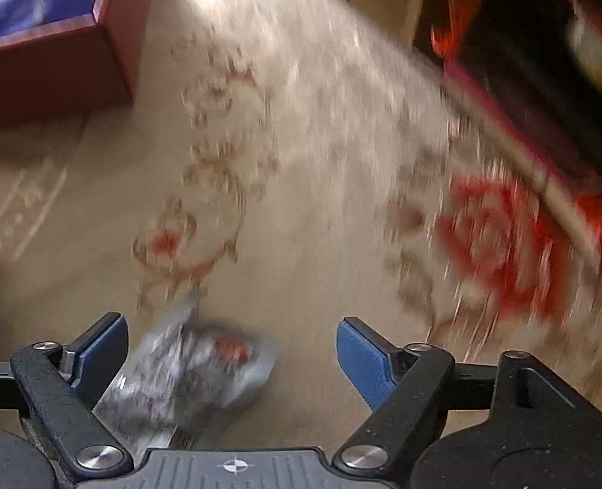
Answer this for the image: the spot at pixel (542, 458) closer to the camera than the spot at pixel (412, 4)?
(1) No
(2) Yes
2
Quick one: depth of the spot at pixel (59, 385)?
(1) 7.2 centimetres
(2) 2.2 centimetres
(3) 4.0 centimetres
1
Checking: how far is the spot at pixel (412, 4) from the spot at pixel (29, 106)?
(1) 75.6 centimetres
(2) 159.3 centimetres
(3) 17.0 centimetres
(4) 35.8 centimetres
4
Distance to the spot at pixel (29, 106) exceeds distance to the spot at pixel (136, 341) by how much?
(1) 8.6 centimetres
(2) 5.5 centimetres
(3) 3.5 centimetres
3
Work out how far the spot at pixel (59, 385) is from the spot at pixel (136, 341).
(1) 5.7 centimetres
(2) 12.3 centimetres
2
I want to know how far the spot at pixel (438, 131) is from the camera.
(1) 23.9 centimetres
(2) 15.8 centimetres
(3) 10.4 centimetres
1
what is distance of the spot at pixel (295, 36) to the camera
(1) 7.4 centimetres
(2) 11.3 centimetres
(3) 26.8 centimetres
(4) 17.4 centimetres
3
